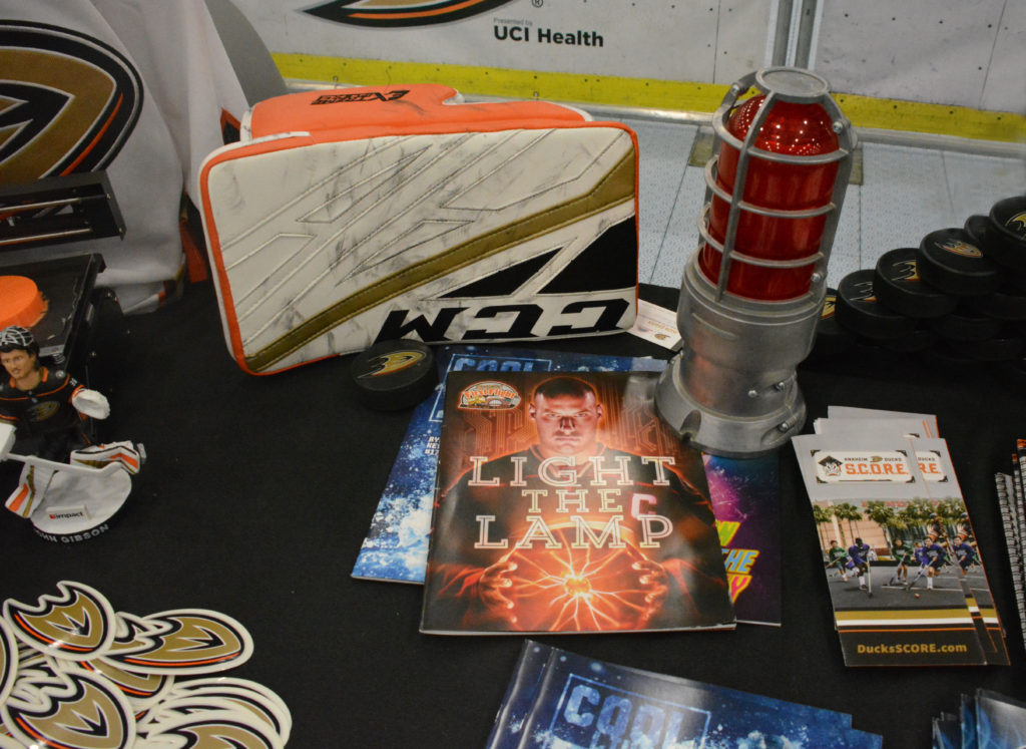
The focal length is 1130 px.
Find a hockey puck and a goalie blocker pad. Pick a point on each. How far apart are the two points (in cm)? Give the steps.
Hockey puck: at (394, 374), depth ≈ 104.5 cm
Goalie blocker pad: at (417, 223), depth ≈ 104.1 cm
Offset across the image ≈ 14.1 cm
Depth offset = 104.5 − 104.1 = 0.4 cm
Straight-line distance = √(offset across the image² + depth offset²) = √(14.1² + 0.4²) = 14.1 cm
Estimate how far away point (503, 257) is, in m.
1.065
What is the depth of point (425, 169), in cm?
101.3
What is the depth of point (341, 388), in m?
1.079
